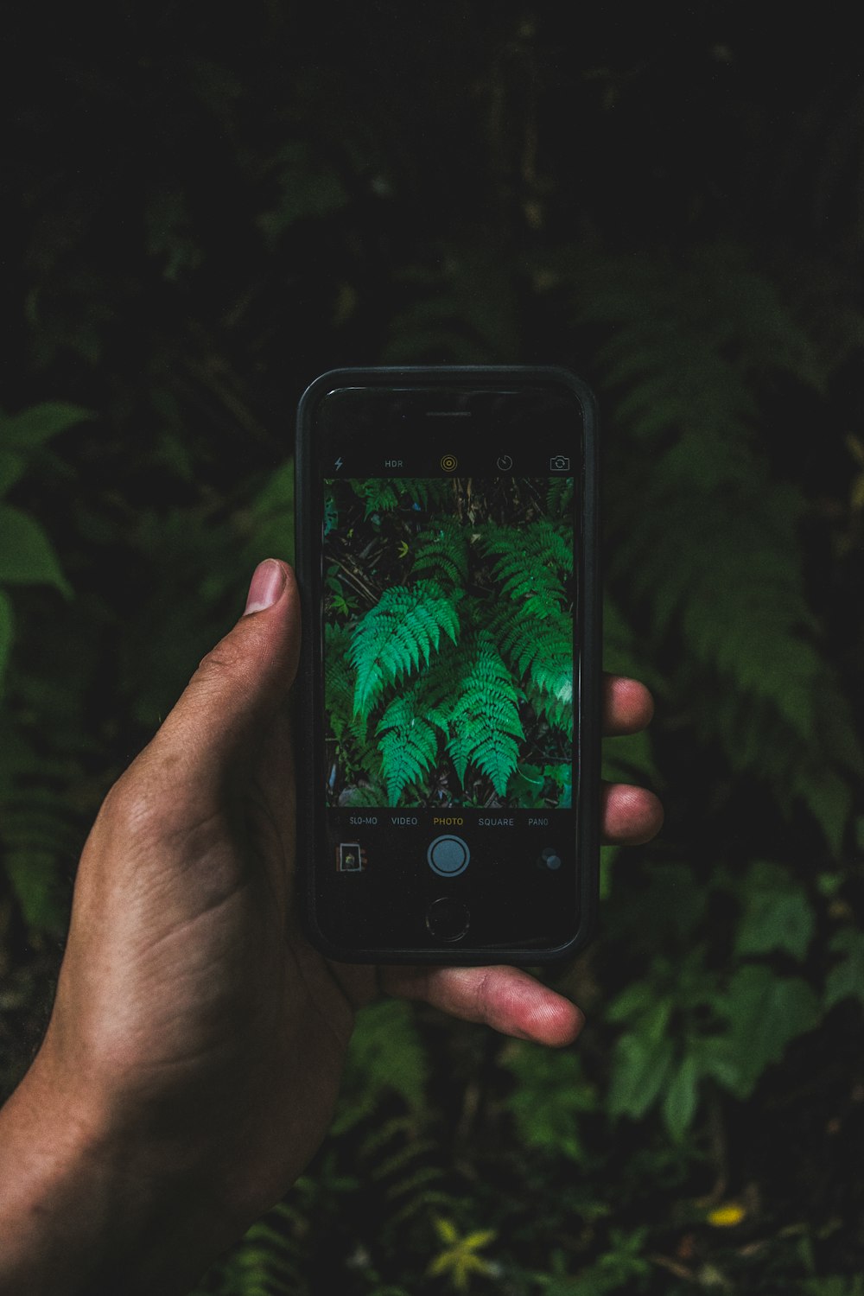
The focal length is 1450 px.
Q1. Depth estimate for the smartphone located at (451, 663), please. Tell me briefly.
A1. About 34 centimetres from the camera.

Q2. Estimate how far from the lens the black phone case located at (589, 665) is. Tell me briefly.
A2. 35 centimetres, roughly.

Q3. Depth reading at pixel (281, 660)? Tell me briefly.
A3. About 33 centimetres.

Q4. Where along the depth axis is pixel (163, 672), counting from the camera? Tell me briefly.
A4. Roughly 44 centimetres from the viewpoint.

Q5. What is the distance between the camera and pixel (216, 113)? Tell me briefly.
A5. Somewhere near 43 centimetres.

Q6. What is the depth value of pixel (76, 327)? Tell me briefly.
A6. About 44 centimetres.

